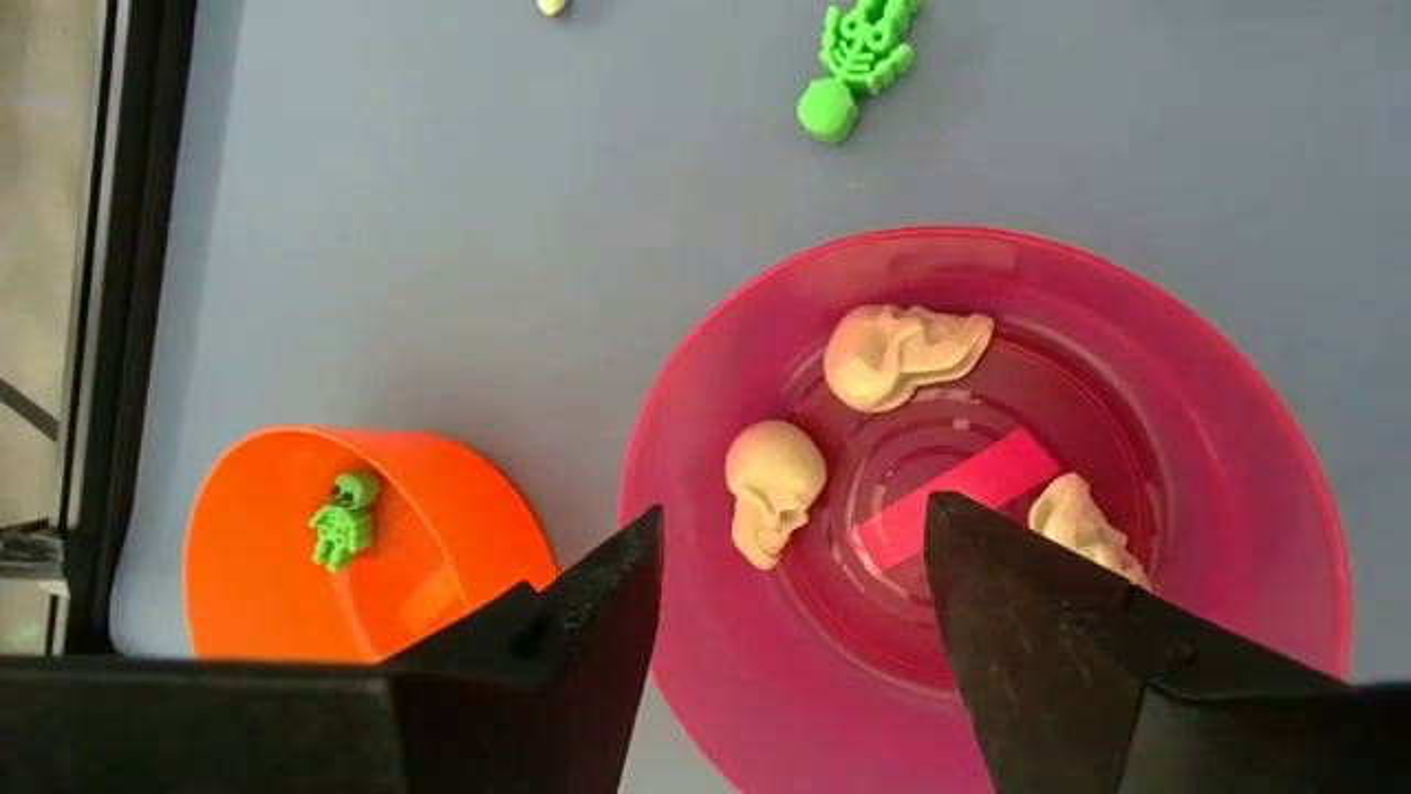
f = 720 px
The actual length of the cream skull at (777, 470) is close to 3.1 centimetres.
